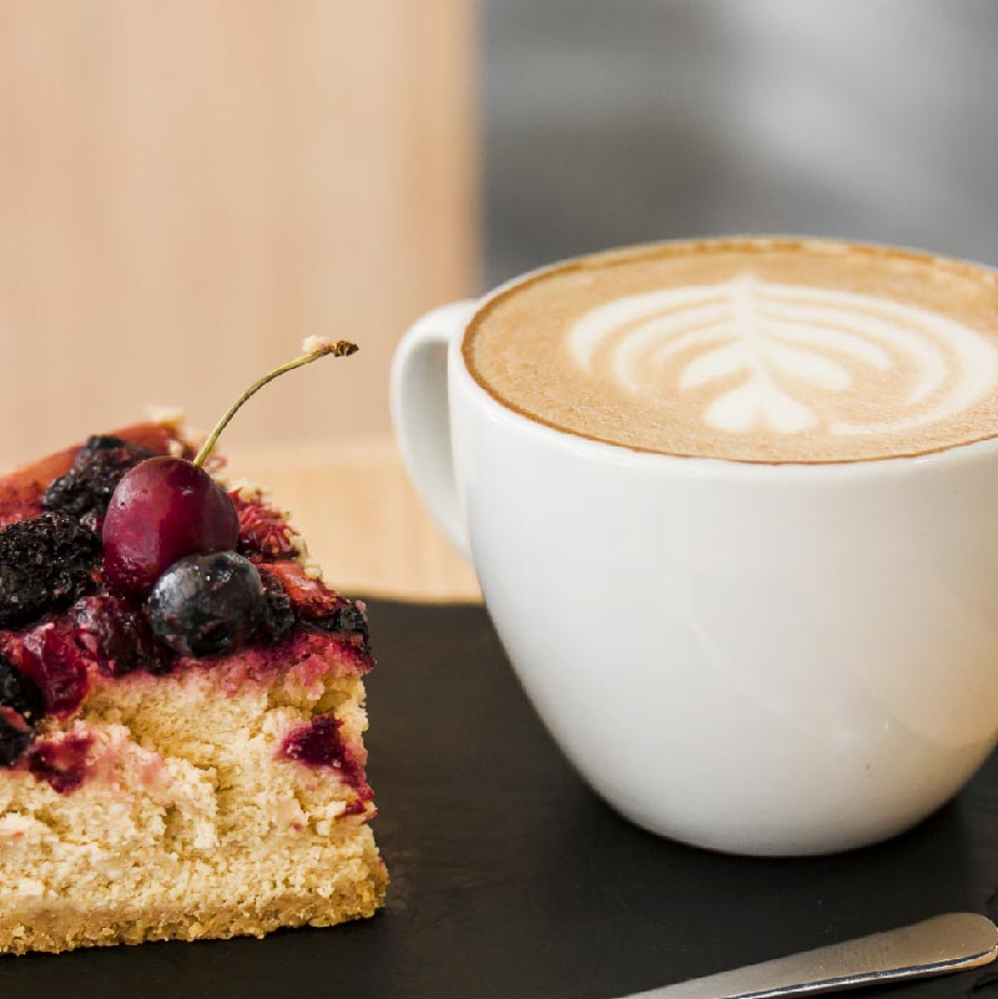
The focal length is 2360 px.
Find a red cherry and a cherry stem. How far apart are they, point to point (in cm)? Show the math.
Red cherry: at (182, 499), depth ≈ 31.4 cm
Cherry stem: at (276, 373), depth ≈ 32.4 cm
Gap in the image plane ≈ 2.1 cm
Depth gap = 32.4 - 31.4 = 1.0 cm
Total distance = √(gap in the image plane² + depth gap²) = √(2.1² + 1.0²) = 2.3 cm
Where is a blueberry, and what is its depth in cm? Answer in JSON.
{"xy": [207, 604], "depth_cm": 30.7}
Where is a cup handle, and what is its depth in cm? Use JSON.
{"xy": [431, 414], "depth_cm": 38.0}
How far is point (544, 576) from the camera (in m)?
0.327
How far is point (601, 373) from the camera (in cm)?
33.7
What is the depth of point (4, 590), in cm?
31.0
